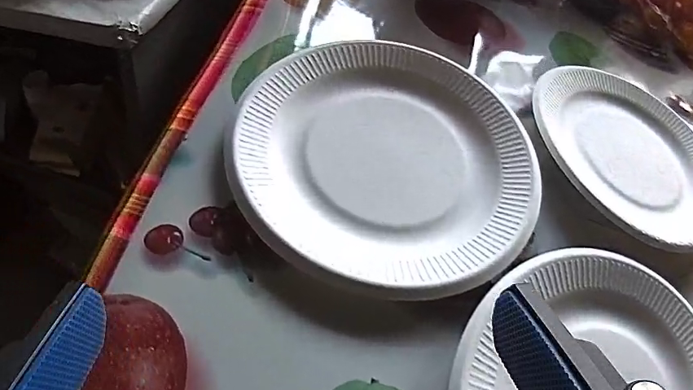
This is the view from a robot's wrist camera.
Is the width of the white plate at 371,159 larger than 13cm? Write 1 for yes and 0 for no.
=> 1
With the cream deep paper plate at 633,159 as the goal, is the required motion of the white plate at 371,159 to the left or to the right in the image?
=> right
